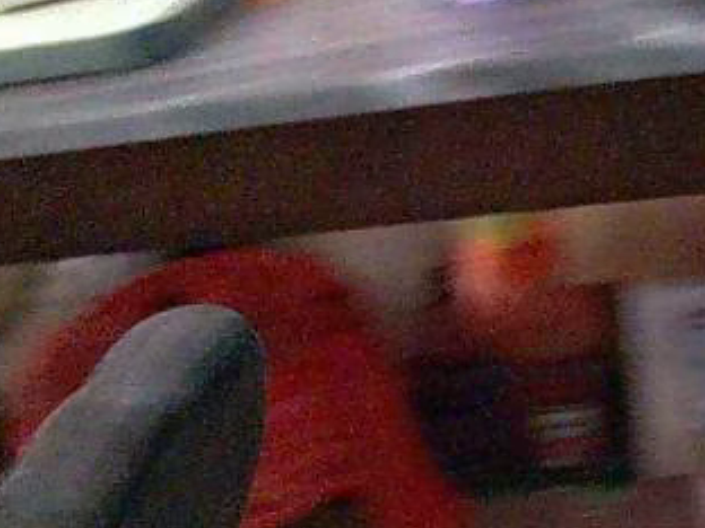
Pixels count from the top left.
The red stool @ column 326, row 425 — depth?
About 740mm.

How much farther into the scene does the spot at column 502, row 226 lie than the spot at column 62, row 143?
Estimated 514mm.

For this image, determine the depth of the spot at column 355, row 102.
Maybe 449mm.

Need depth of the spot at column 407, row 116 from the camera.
Somewhere near 446mm.

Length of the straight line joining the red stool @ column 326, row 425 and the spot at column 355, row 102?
roughly 357mm

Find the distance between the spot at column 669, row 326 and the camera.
Looks like 965mm.

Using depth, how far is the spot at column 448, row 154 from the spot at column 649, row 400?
Somewhere around 726mm.

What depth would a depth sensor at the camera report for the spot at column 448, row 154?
452mm from the camera.

